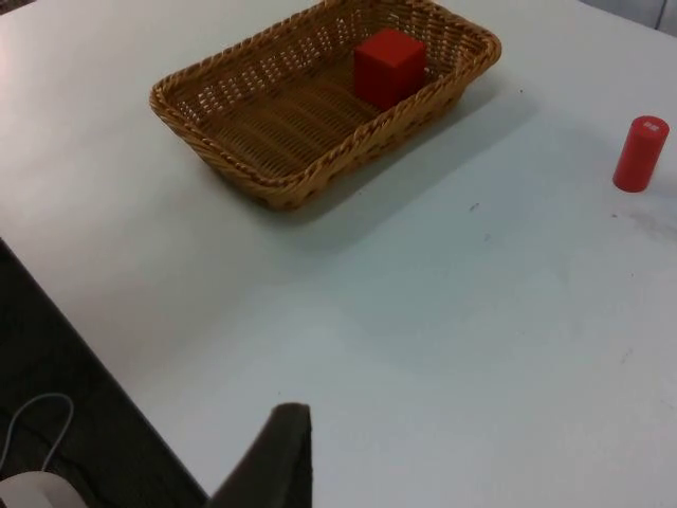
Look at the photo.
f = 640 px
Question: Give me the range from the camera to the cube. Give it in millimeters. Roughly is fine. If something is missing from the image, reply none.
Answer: 581

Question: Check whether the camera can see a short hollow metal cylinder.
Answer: No

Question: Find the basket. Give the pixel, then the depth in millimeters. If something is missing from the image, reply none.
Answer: column 361, row 137, 532 millimetres

